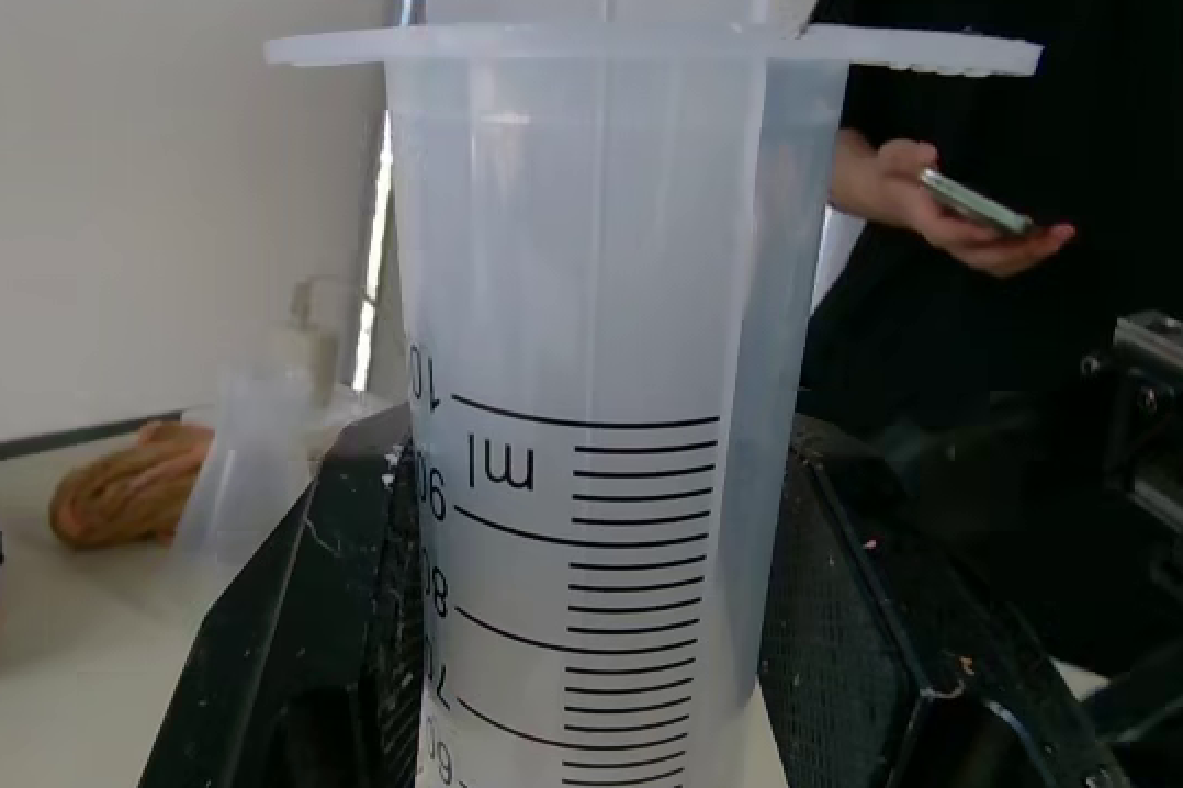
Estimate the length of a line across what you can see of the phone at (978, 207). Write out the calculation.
Actual size ≈ 8.8 cm
Opposite edges: (920, 179), (1029, 232)
Size in the image = √((1029 − 920)² + (232 − 179)²) = 121 px
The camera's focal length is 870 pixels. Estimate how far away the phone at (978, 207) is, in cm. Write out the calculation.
Distance from the camera = focal length × actual size ÷ size in the image = 870 × 8.8 ÷ 121 = 63.3 cm
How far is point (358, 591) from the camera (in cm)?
6.2
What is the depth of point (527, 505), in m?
0.07
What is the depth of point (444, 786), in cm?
8.9
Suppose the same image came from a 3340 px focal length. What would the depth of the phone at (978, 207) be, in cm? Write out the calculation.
Distance from the camera = focal length × actual size ÷ size in the image = 3340 × 8.8 ÷ 121 = 242.9 cm
